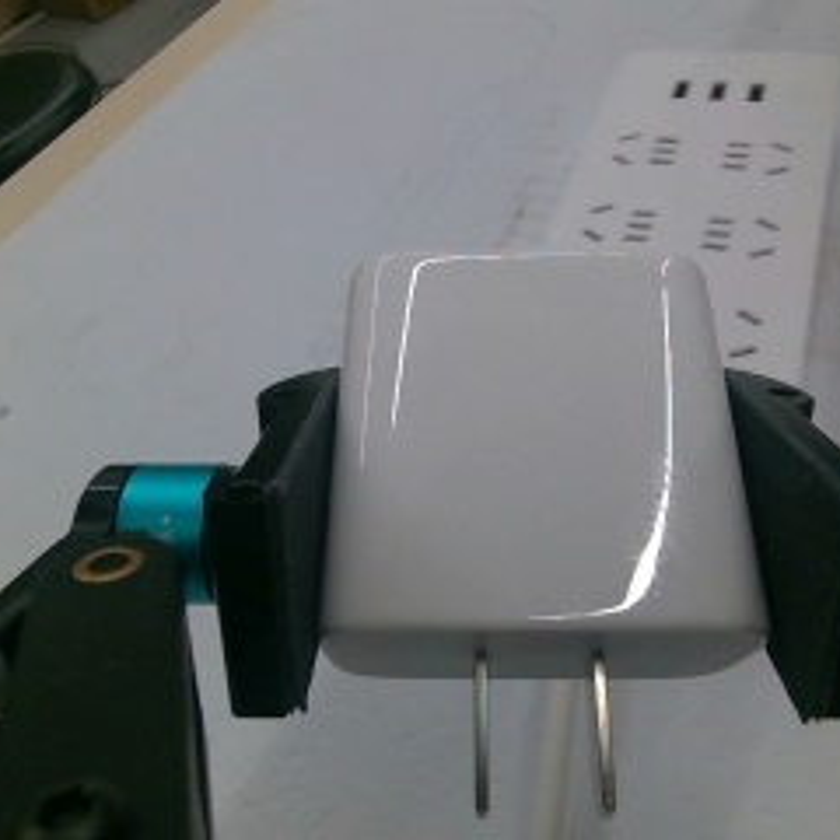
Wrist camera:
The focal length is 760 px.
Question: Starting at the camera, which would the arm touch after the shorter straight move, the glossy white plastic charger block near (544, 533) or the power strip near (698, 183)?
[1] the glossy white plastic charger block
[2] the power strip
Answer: 1

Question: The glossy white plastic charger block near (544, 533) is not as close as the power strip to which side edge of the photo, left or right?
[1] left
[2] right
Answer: 2

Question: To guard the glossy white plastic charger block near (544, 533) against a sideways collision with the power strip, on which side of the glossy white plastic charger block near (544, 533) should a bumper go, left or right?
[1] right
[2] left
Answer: 1

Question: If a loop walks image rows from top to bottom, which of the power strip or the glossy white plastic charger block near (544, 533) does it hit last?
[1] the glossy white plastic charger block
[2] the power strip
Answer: 1

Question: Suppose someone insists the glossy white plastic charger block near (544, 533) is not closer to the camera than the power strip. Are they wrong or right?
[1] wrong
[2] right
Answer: 1

